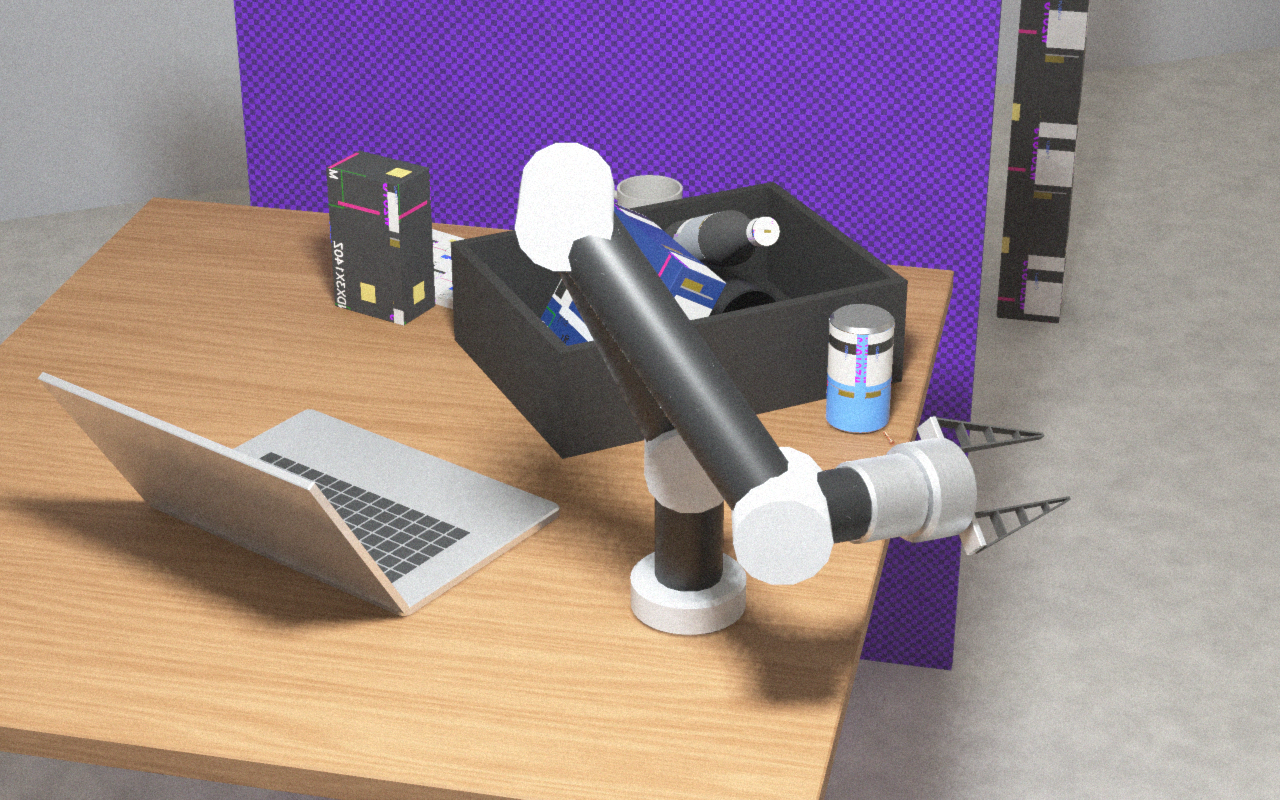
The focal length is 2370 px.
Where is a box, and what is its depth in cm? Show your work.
Location: (381, 237)
Opposite edges: (377, 155), (384, 319)
Size in pixels = sqrt((384 - 377)^2 + (319 - 155)^2) = 164 px
True size ≈ 18.5 cm
Depth = focal length * true size / size in pixels = 2370 * 18.5 / 164 = 267.3 cm
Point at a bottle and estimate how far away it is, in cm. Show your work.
Location: (724, 237)
Opposite edges: (718, 212), (730, 265)
Size in pixels = sqrt((730 - 718)^2 + (265 - 212)^2) = 54 px
True size ≈ 5.8 cm
Depth = focal length * true size / size in pixels = 2370 * 5.8 / 54 = 254.6 cm
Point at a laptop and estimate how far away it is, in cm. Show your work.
Location: (292, 521)
Opposite edges: (51, 394), (487, 563)
Size in pixels = sqrt((487 - 51)^2 + (563 - 394)^2) = 468 px
True size ≈ 43.0 cm
Depth = focal length * true size / size in pixels = 2370 * 43.0 / 468 = 217.8 cm
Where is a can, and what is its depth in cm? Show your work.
Location: (859, 368)
Opposite edges: (855, 433), (863, 304)
Size in pixels = sqrt((863 - 855)^2 + (433 - 304)^2) = 129 px
True size ≈ 13.3 cm
Depth = focal length * true size / size in pixels = 2370 * 13.3 / 129 = 244.3 cm
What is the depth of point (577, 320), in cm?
253.7
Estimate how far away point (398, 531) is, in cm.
225.6
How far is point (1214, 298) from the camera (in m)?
4.595
